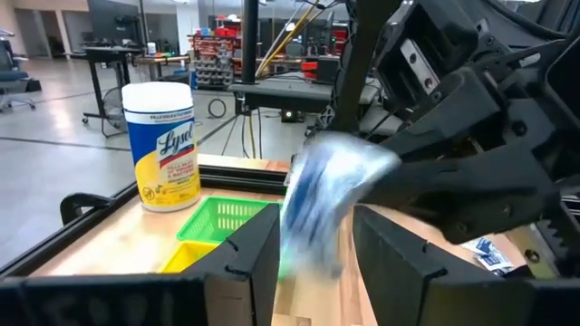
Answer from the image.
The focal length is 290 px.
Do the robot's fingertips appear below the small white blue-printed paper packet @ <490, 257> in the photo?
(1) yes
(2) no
2
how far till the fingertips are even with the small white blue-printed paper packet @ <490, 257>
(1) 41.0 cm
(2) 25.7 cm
2
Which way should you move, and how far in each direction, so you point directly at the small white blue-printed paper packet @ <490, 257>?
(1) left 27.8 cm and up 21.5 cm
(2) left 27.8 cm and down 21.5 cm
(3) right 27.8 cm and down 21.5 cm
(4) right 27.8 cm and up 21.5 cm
3
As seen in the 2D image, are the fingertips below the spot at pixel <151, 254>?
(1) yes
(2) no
2
